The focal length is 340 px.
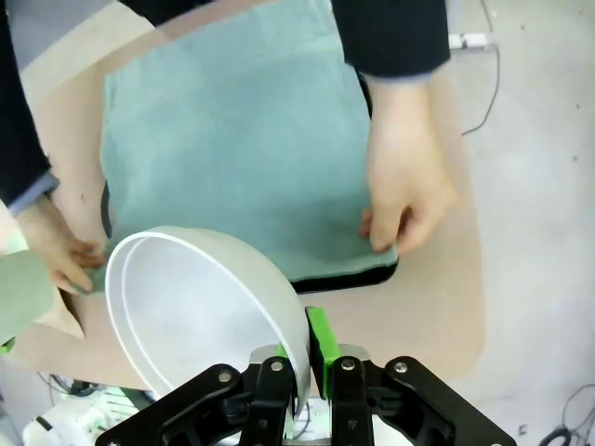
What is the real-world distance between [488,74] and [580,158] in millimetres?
534

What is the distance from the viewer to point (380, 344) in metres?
0.416

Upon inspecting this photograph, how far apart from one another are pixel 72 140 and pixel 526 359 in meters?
1.738

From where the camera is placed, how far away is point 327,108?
39.1cm

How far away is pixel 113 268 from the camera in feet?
0.497

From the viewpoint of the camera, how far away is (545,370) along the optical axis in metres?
1.174

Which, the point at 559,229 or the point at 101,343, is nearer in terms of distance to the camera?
the point at 101,343

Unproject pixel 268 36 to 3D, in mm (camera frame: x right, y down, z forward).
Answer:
(-45, -261, 401)

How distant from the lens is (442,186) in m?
0.275

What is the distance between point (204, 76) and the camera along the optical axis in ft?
1.382

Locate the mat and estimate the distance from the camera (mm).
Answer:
(232, 129), 418 mm

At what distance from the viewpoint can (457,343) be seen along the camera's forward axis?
0.394 metres

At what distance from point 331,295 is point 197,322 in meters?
0.265

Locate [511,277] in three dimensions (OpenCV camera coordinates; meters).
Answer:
(0.850, 0.188, 1.178)

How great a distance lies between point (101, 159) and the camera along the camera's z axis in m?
0.467

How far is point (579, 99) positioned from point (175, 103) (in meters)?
1.535

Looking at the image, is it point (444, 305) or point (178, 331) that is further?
point (444, 305)

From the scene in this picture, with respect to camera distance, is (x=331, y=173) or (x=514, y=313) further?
(x=514, y=313)

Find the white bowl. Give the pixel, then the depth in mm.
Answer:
[201,312], 174 mm
